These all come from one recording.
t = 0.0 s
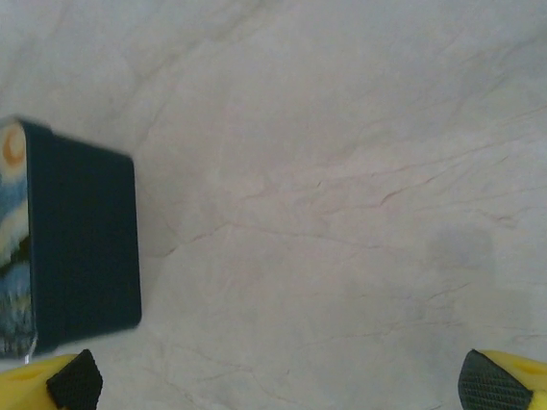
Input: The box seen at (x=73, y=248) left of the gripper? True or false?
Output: True
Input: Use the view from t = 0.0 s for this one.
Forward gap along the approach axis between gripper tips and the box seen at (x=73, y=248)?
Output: 116 mm
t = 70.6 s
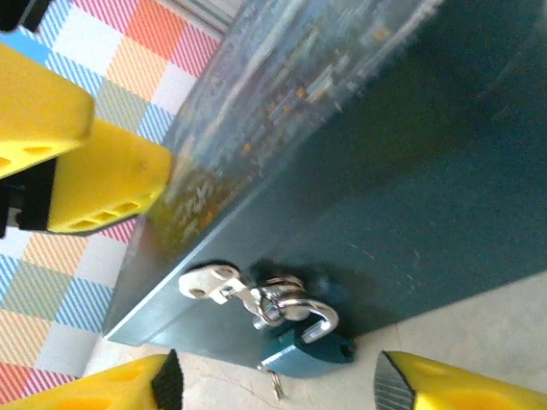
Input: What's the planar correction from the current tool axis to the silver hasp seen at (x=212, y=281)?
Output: 18 mm left, then 12 mm up
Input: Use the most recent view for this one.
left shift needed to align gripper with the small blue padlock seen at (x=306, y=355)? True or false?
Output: False
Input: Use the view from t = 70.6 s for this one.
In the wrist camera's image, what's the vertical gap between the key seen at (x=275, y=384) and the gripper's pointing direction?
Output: 63 mm down
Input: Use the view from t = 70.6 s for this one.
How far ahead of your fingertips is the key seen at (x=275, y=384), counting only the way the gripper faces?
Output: 53 mm
